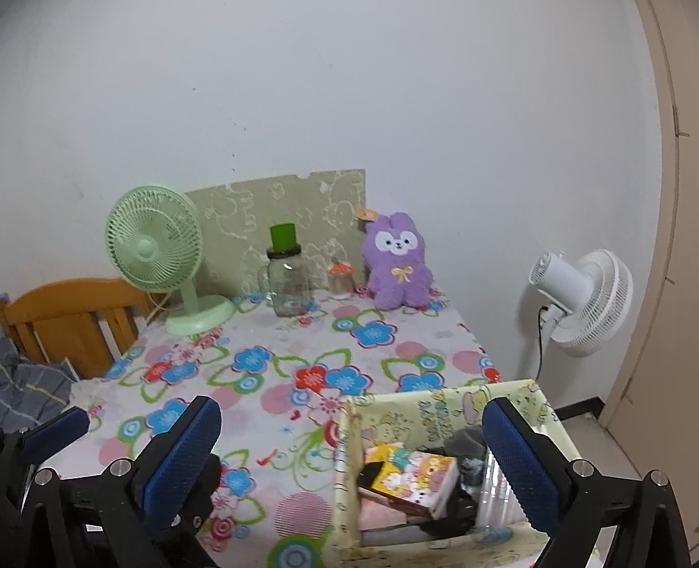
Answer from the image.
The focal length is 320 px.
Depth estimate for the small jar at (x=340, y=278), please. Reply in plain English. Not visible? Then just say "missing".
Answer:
The distance between the lens and the small jar at (x=340, y=278) is 0.695 metres.
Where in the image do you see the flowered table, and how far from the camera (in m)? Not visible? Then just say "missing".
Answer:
(x=271, y=363), 0.502 metres
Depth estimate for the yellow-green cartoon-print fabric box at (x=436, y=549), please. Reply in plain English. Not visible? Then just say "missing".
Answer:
In camera coordinates, the yellow-green cartoon-print fabric box at (x=436, y=549) has a depth of 0.135 metres.
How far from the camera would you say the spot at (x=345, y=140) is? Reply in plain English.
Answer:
The spot at (x=345, y=140) sits 0.667 metres from the camera.
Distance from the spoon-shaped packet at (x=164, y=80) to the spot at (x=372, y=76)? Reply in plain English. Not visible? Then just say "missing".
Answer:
missing
